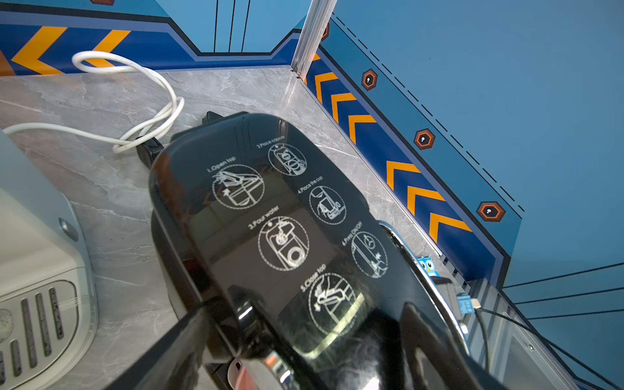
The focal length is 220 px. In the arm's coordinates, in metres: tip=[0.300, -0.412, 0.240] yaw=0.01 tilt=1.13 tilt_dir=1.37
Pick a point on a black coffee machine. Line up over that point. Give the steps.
Black coffee machine: at (302, 291)
Going straight down, the gripper lands at: (305, 315)
Gap right in the image ≈ -0.007 m
Gap up in the image ≈ 0.006 m
Image right, in the arm's axes = (cos(yaw), sin(yaw)) = (cos(0.01), sin(0.01)) = (1.000, 0.010)
Image up, in the arm's axes = (-sin(yaw), cos(yaw)) = (-0.010, 1.000)
Move = gap right × image right + gap up × image up = -0.007 × (1.000, 0.010) + 0.006 × (-0.010, 1.000) = (-0.007, 0.006) m
Target = tip + move = (0.300, -0.412) + (-0.007, 0.006) = (0.293, -0.406) m
Length of the move = √((-0.007)² + 0.006²) = 0.009 m
Lined up before the move (within 0.02 m)? 0.009 < 0.02, so yes
